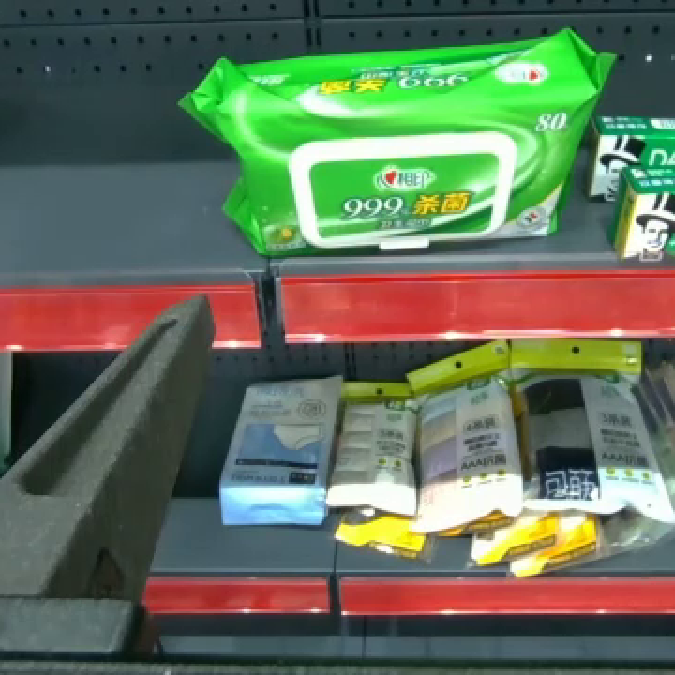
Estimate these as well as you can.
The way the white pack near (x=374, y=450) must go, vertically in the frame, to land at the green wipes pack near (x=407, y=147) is up.
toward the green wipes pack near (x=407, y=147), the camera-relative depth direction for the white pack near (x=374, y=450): closer
